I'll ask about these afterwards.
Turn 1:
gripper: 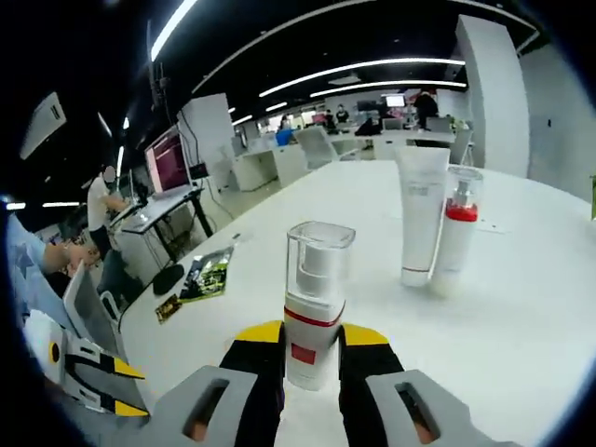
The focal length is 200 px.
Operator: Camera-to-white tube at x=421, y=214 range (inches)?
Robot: Approx. 7.3 inches.
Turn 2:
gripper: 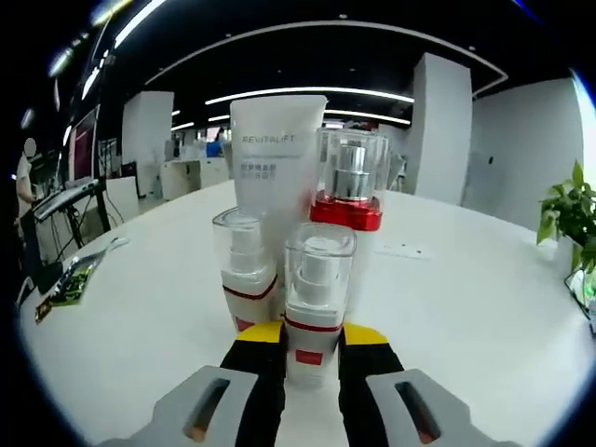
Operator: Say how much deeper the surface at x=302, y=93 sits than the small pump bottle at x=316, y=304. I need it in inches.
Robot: Approx. 150.4 inches.
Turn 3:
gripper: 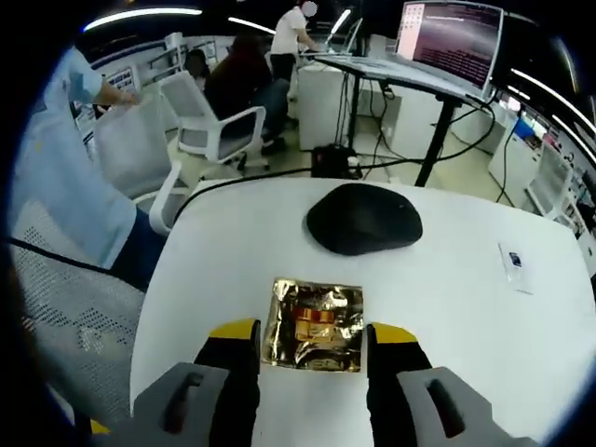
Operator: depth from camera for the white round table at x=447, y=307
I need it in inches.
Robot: Approx. 4.8 inches.
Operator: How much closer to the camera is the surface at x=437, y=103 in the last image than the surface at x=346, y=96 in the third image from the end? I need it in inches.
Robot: 130.7 inches.
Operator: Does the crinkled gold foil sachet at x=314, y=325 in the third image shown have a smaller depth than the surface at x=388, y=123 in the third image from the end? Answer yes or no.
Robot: Yes.
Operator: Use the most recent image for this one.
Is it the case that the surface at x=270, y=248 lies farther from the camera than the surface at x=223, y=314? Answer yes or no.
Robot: Yes.
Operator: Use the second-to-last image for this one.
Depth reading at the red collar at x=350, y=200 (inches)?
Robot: Approx. 3.9 inches.
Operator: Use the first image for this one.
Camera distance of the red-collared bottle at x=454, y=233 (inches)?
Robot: Approx. 6.6 inches.
